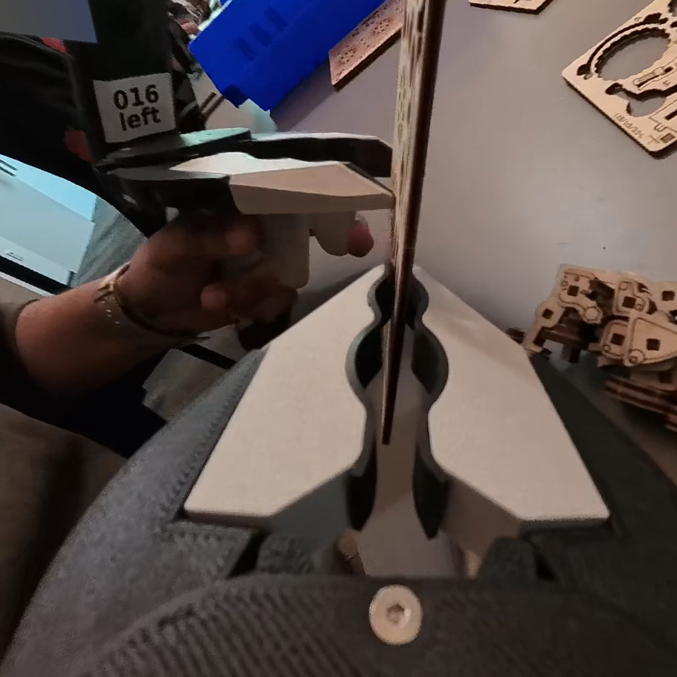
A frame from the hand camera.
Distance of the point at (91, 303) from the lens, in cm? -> Roughly 31.0 centimeters
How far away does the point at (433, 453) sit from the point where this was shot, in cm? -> Roughly 7.3 centimeters
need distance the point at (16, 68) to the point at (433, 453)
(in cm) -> Roughly 111.0 centimeters
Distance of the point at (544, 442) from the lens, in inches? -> Roughly 2.8 inches
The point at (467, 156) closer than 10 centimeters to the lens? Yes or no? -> No
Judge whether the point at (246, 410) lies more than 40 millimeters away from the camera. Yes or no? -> Yes
